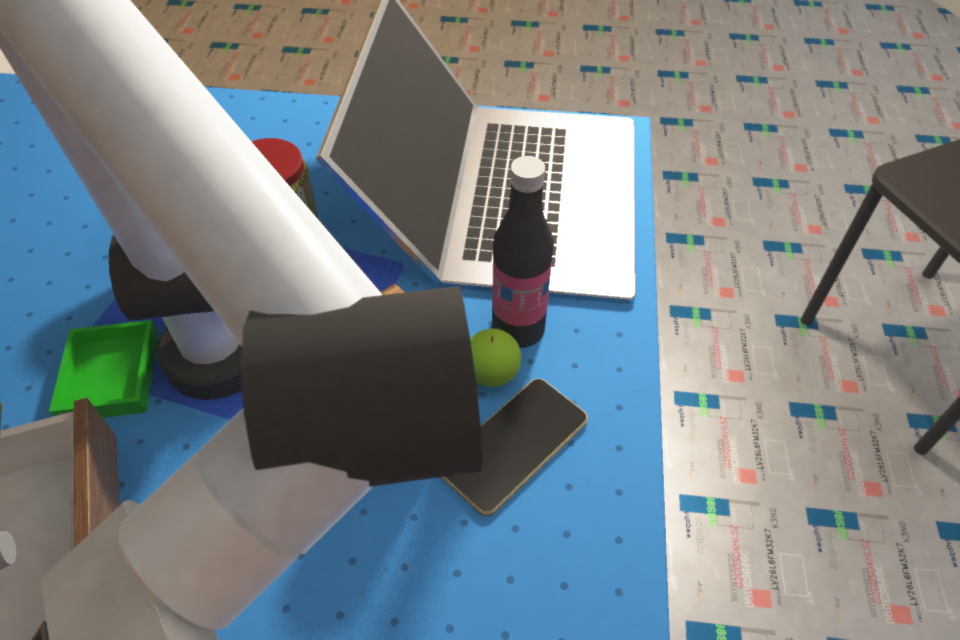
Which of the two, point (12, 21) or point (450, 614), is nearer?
point (12, 21)

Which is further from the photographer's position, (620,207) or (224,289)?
(620,207)

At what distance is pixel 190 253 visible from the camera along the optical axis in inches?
13.61

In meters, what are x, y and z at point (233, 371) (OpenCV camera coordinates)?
(-0.252, 0.053, 0.770)

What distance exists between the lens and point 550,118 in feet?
3.499

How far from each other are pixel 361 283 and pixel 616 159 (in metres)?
0.736

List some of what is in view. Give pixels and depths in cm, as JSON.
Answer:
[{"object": "phone", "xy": [518, 445], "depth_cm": 74.5}, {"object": "tray", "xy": [107, 368], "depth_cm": 81.1}]

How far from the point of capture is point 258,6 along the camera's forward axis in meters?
2.736

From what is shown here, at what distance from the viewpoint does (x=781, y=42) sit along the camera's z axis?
257.9cm

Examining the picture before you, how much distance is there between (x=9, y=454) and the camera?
0.694 metres

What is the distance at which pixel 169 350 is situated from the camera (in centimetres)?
78.6

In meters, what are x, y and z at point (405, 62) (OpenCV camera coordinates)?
(-0.093, -0.322, 0.941)

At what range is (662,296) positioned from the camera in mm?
1871

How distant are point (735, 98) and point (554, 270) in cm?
178.0

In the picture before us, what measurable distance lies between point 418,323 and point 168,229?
0.132 meters

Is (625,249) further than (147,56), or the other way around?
(625,249)

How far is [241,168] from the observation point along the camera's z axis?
35.5 cm

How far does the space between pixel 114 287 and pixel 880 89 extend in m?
2.473
